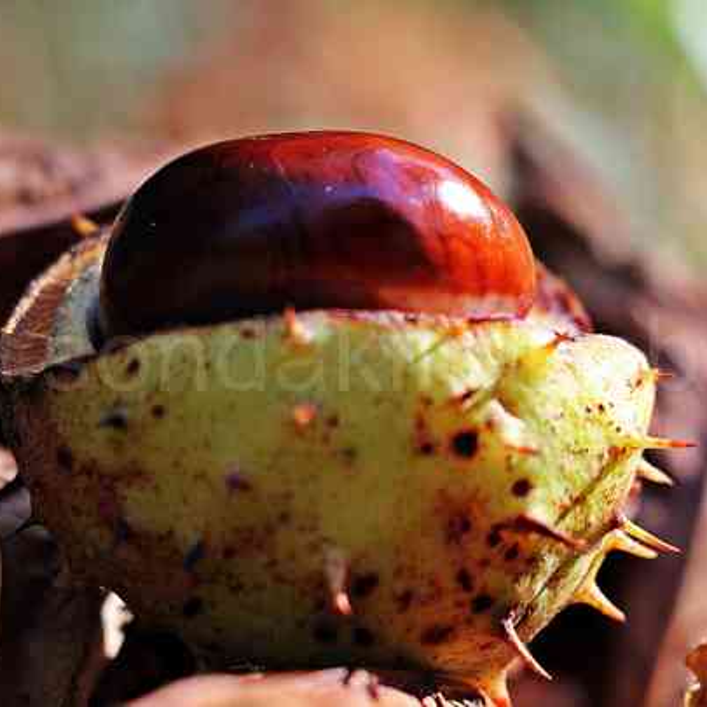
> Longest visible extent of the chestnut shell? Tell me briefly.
Best guess, 3.1 centimetres.
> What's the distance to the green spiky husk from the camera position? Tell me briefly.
14.9 centimetres.
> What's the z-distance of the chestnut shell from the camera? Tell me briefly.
15.3 centimetres from the camera.
